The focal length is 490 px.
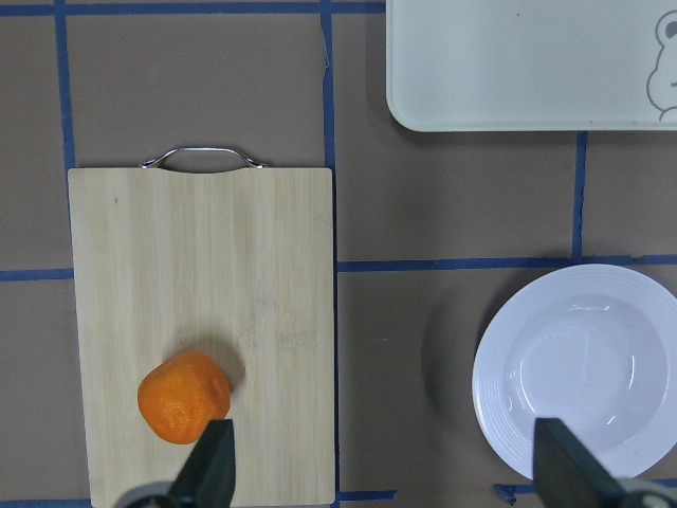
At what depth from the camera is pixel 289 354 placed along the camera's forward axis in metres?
0.466

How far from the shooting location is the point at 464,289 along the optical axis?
0.481 meters

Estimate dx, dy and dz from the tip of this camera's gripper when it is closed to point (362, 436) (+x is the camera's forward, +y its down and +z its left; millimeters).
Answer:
(333, 127, -7)

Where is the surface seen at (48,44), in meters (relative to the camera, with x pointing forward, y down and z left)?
(0.437, -0.187, 0.265)

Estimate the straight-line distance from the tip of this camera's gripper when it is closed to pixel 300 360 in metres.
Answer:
0.314

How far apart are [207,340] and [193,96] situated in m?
0.226

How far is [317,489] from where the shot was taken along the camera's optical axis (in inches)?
18.98

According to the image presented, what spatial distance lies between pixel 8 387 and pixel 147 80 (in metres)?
0.325

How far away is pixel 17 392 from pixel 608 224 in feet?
1.972

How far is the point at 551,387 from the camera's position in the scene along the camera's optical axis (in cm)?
48.9

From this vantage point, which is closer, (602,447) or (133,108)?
(133,108)

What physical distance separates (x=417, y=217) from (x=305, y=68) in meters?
0.173

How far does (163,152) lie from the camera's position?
0.452 meters

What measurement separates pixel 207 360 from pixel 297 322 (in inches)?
3.47

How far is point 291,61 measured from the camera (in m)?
0.448

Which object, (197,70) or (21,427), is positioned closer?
(197,70)

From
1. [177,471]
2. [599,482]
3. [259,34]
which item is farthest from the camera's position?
[177,471]

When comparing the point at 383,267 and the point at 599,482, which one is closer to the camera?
the point at 599,482

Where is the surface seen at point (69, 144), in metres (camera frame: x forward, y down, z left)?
(0.448, -0.100, 0.252)

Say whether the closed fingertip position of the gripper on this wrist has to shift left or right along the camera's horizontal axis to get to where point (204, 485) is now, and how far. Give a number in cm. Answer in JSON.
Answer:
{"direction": "left", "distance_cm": 4.5}

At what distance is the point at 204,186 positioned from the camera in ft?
1.456

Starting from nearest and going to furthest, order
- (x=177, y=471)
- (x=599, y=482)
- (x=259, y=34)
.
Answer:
(x=599, y=482)
(x=259, y=34)
(x=177, y=471)

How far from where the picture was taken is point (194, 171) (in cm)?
45.3

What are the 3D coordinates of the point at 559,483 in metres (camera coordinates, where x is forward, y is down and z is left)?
(0.129, 0.061, -0.057)

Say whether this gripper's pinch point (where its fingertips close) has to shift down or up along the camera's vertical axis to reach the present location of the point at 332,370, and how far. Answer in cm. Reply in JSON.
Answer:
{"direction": "down", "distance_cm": 5.5}

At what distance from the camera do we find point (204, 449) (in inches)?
5.05

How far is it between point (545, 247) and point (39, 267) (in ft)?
1.593
